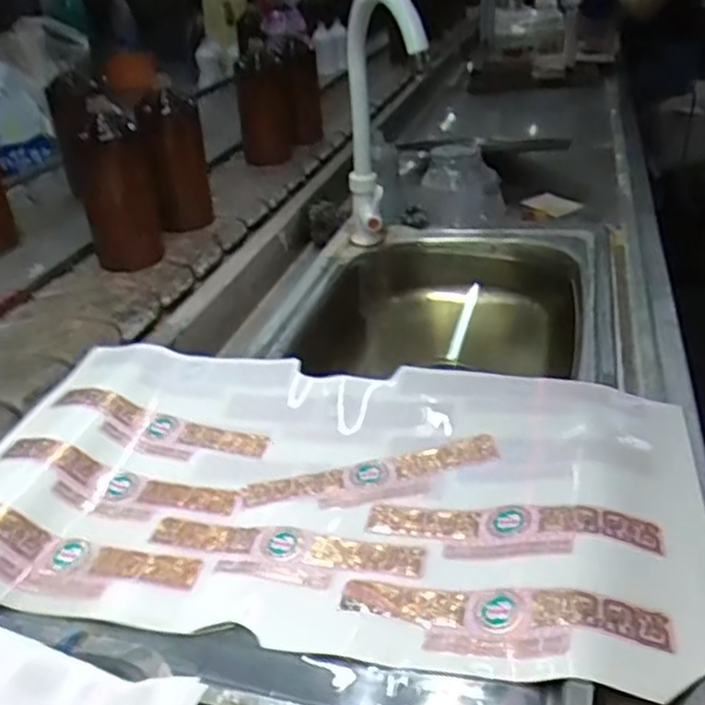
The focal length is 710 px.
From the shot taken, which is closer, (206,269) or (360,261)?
(206,269)

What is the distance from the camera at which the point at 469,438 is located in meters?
0.541

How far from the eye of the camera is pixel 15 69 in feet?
4.637

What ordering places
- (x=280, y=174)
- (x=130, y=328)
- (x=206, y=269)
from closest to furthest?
(x=130, y=328), (x=206, y=269), (x=280, y=174)

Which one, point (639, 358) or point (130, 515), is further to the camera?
point (639, 358)

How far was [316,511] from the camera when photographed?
501mm

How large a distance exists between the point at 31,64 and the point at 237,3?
23.21 inches

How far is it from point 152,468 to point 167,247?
1.378 ft

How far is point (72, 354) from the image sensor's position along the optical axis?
696mm

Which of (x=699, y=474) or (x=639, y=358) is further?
(x=639, y=358)

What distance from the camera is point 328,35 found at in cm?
163.2

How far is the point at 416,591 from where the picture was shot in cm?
43.5

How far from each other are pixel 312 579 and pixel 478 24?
155.5 cm

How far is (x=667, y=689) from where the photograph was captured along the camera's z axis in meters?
0.354

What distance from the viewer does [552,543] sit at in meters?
0.436

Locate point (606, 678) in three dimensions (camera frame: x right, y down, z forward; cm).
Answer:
(13.0, 16.6, 35.6)

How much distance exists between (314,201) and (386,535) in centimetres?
59.8

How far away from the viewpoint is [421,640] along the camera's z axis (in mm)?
404

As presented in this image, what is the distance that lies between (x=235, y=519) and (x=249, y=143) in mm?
816

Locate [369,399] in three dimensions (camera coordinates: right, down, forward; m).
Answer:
(0.014, 0.038, 0.577)

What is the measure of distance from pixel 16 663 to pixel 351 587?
0.188m

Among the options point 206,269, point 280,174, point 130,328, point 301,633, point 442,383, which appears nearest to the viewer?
point 301,633

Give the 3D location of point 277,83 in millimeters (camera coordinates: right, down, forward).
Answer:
(-116, -419, 1107)
